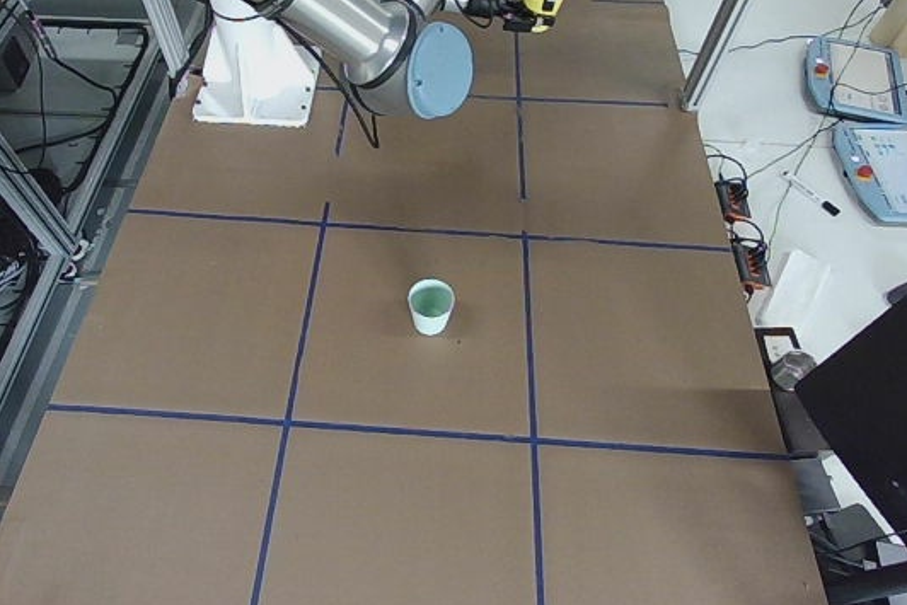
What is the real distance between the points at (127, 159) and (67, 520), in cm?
180.8
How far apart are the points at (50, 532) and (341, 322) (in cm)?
53.7
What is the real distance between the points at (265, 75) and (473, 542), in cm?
103.2
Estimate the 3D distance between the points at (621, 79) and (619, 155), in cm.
25.6
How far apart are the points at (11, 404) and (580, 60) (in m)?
1.89
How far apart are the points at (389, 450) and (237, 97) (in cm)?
86.2
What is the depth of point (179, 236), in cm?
123.7
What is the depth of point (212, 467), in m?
0.98
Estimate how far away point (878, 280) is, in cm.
130.5
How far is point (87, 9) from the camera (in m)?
3.08
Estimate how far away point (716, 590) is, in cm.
88.4
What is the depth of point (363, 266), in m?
1.19
